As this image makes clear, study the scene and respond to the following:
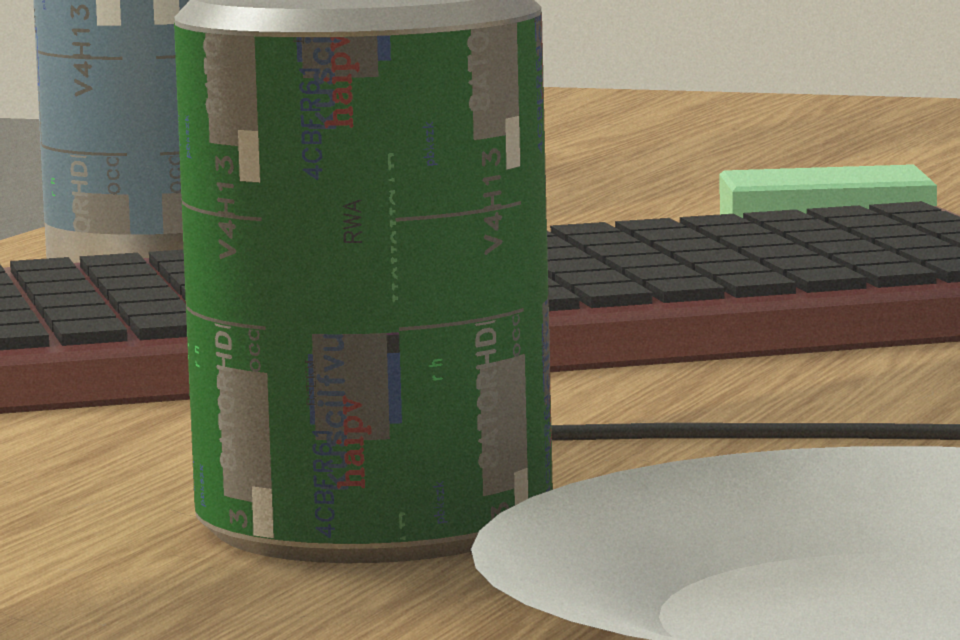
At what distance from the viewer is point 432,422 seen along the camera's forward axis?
2.281 ft

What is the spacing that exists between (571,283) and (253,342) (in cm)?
22.2

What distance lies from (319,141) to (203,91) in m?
0.029

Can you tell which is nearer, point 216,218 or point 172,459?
point 216,218

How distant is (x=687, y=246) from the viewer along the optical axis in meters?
0.958

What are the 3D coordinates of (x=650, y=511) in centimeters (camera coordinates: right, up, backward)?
(3.3, -3.7, -68.5)

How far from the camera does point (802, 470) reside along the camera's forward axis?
27.77 inches

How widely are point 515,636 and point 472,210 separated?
0.300ft

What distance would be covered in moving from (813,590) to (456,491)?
8.0cm

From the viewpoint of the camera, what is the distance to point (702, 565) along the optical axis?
2.206ft

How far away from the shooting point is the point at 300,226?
68.7cm

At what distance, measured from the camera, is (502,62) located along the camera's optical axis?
693 mm

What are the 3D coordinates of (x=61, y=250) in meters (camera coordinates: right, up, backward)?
(-0.121, 0.020, -1.029)

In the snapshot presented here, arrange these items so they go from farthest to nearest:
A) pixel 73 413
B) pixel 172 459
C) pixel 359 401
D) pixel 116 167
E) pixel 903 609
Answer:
1. pixel 116 167
2. pixel 73 413
3. pixel 172 459
4. pixel 359 401
5. pixel 903 609

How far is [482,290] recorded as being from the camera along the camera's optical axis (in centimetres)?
69.7

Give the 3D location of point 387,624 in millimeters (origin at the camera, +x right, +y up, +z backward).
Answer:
(-17, -56, -658)

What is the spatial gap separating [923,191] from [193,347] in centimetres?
38.2

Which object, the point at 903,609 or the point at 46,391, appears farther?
the point at 46,391

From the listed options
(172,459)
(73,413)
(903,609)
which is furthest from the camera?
(73,413)

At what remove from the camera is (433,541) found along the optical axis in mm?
700

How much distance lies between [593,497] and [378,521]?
0.044m

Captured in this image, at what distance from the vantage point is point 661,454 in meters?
0.790
